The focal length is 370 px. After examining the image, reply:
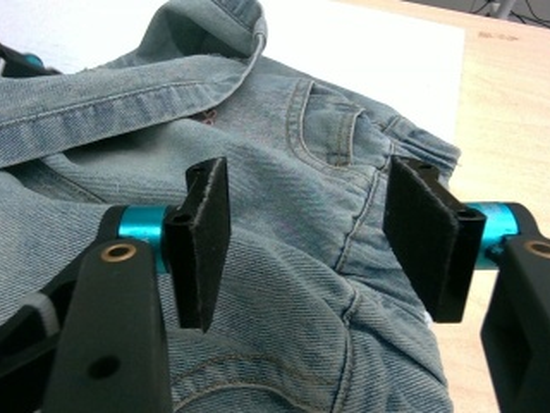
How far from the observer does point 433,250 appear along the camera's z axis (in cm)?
8.7

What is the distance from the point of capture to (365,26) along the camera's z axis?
14.60 inches

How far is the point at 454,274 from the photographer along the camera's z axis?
82 millimetres

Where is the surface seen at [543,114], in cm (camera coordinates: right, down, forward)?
(23.9, -8.2, 32.7)

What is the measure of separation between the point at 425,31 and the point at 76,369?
0.414m

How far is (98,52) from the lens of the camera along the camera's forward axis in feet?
1.084

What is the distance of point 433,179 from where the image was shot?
9.7cm

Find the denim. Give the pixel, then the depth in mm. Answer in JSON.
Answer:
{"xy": [301, 136], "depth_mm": 246}

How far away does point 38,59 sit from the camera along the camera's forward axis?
10.40 inches

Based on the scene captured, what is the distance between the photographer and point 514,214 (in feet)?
0.282

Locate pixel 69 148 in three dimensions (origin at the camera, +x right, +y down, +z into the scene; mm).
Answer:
(-120, -34, 218)

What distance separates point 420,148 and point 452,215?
19.0 centimetres

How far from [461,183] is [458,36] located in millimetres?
183

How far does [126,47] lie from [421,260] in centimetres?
33.5

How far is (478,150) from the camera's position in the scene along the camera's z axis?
29.6cm

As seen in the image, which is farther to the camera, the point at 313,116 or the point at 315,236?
the point at 313,116

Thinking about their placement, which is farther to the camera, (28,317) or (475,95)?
(475,95)

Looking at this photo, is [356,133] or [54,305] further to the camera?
[356,133]
